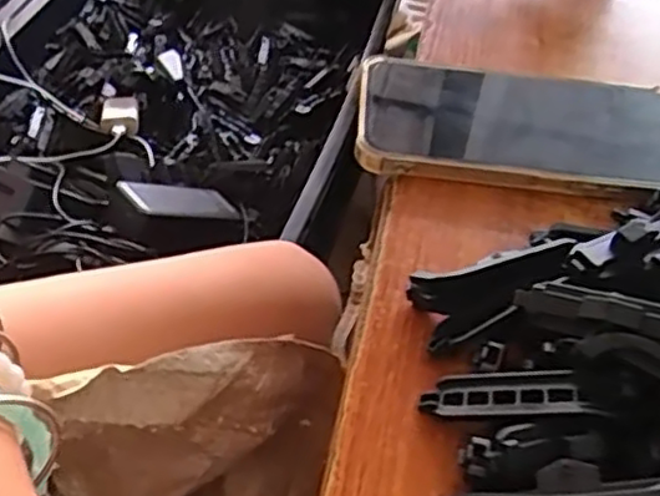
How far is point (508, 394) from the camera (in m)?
0.283
